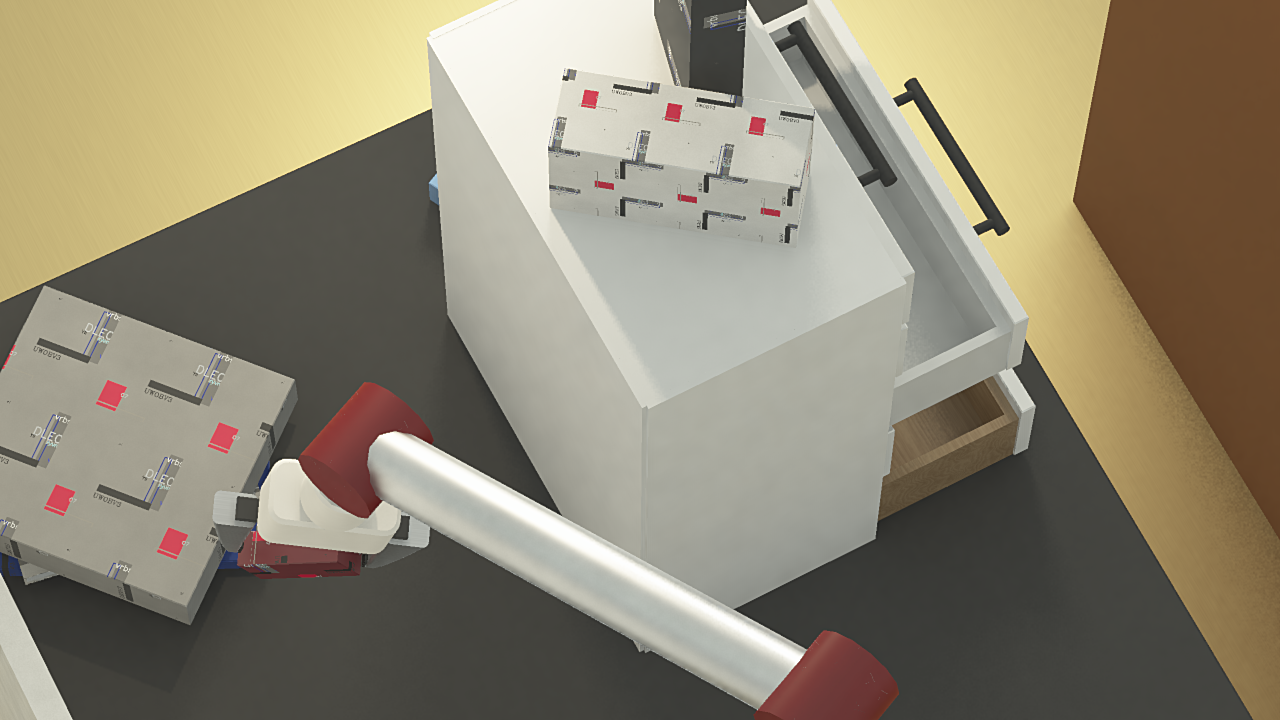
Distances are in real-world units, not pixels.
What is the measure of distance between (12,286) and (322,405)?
3.255 feet

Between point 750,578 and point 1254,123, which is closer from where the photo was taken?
point 750,578

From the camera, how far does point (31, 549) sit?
144.49 inches

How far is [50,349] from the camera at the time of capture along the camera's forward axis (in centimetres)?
373.2

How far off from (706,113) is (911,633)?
0.592m

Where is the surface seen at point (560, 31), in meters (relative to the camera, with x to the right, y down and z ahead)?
(-0.055, -0.227, 3.407)

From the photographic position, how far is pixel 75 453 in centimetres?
369.7

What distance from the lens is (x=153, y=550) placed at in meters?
3.665

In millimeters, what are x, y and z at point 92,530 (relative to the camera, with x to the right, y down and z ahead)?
(-408, 127, 3671)

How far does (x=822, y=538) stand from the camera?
12.076 feet

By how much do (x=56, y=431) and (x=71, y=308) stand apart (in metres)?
0.102

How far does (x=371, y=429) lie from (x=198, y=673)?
50.8 centimetres

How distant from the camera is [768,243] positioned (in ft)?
10.953

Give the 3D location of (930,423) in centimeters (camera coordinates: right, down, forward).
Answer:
(22.2, 4.9, 377.2)

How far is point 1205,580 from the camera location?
15.042 ft

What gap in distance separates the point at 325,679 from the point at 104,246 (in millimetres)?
1123

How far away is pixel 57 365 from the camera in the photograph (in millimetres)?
3727

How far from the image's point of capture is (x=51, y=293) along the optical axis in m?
3.752

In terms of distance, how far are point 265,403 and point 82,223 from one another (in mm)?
1063

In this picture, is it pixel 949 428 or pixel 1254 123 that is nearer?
pixel 949 428
